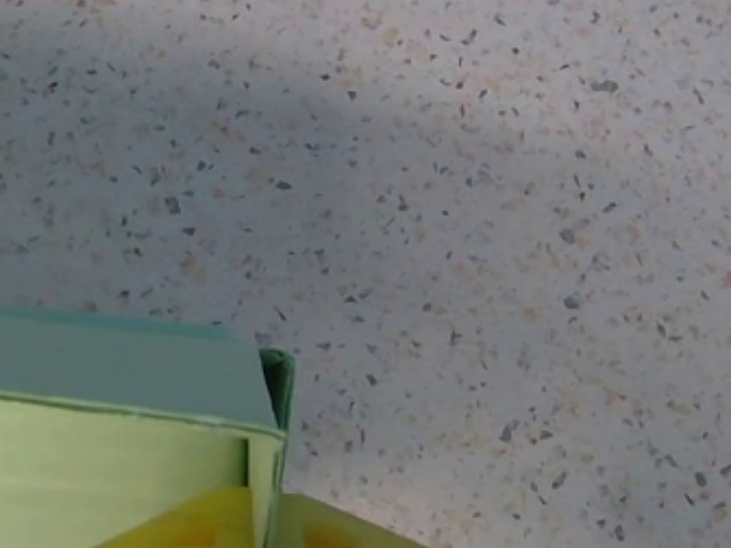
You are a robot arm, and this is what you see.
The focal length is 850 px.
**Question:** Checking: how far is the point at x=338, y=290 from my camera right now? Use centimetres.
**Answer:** 21.2 cm.

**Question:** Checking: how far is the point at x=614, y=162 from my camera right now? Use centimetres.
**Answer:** 23.4 cm.

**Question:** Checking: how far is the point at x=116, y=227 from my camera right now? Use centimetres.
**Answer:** 20.5 cm.

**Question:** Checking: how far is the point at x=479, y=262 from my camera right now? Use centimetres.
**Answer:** 22.1 cm.

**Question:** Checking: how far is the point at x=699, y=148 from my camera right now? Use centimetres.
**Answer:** 23.9 cm.

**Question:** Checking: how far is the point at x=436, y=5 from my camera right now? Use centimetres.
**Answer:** 23.4 cm.

